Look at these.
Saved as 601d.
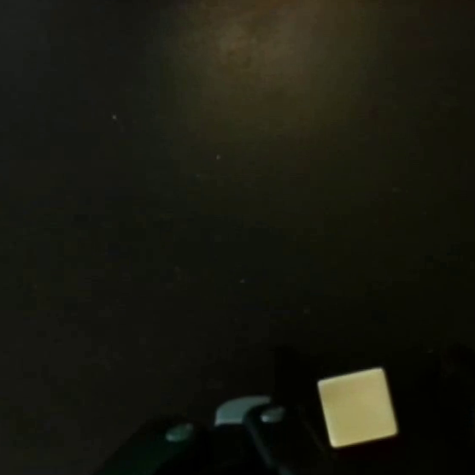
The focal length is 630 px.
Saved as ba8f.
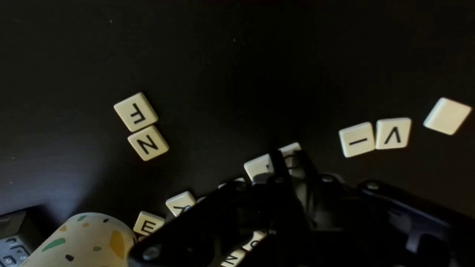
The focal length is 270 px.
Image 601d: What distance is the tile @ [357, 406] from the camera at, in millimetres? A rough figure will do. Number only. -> 175
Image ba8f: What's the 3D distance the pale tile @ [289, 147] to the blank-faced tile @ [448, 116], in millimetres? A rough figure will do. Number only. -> 94
